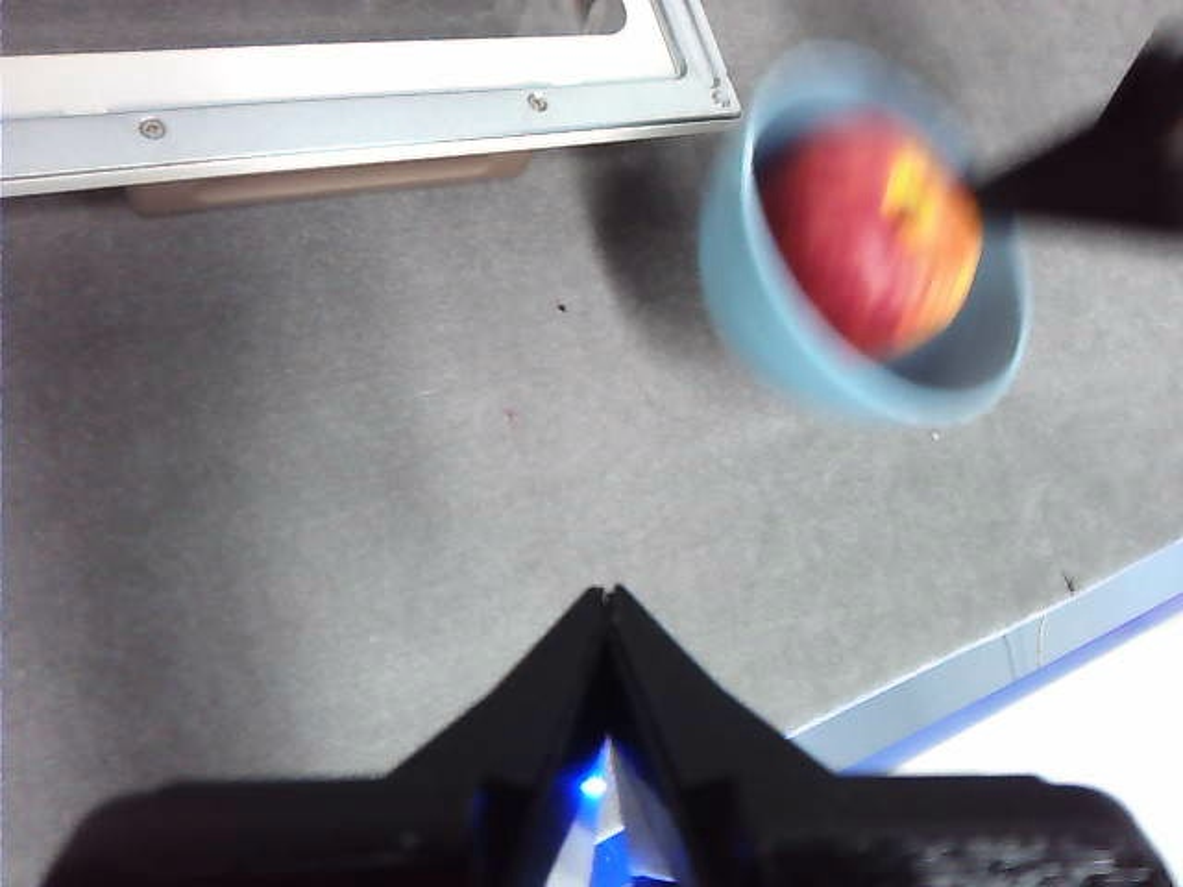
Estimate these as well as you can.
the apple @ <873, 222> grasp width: 6.6 centimetres
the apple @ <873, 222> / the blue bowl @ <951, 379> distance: 6.6 centimetres
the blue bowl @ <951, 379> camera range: 30.3 centimetres
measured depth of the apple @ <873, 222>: 27.9 centimetres
